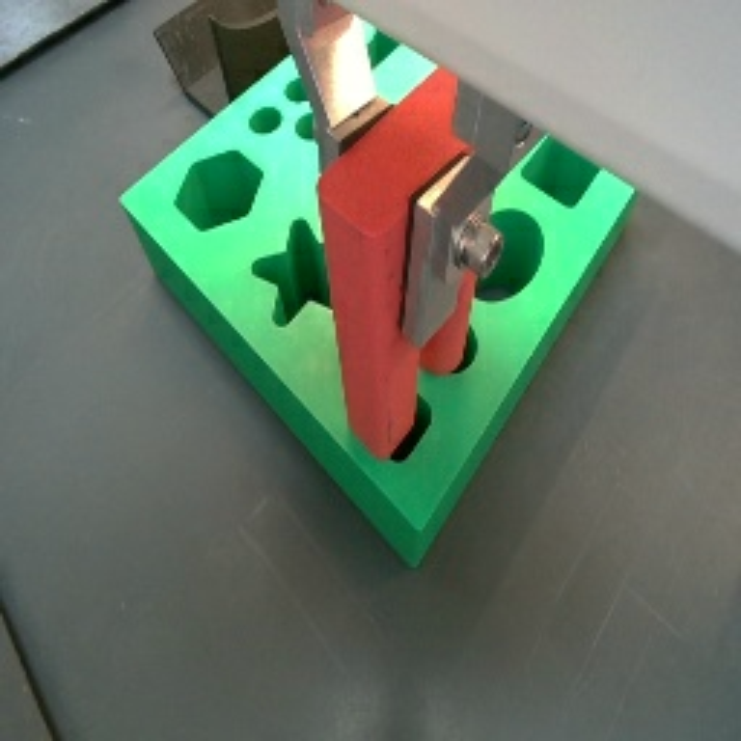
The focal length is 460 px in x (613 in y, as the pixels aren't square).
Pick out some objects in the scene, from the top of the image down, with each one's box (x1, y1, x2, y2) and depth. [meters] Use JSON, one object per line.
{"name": "dark metal bracket", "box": [153, 0, 289, 116], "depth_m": 0.392}
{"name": "green shape sorter block", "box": [122, 32, 634, 564], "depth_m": 0.313}

